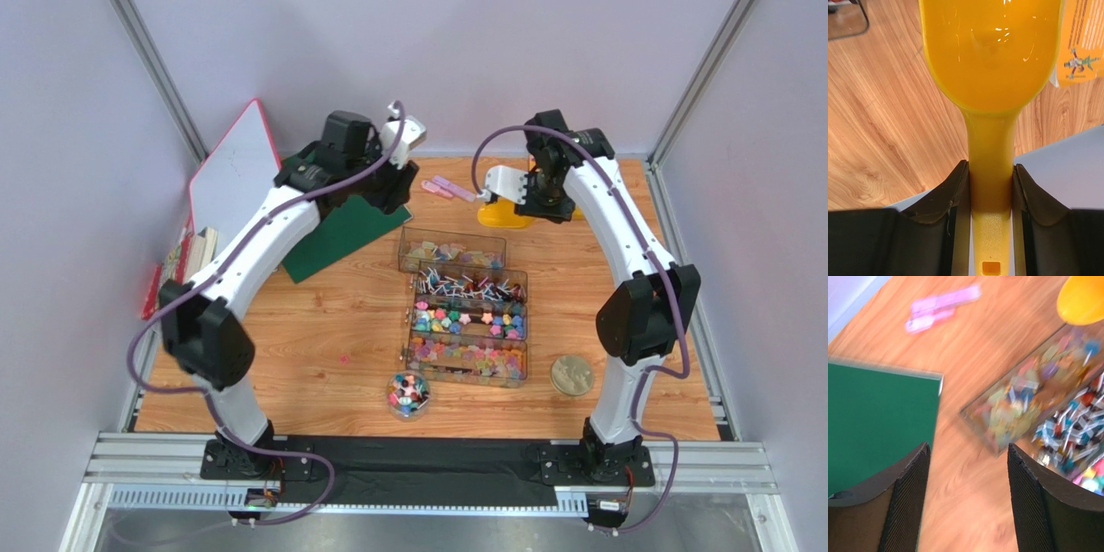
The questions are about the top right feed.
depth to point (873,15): 25 cm
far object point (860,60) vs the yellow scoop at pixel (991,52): Point (860,60)
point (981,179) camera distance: 11 cm
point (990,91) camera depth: 9 cm
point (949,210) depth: 7 cm
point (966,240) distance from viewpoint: 11 cm
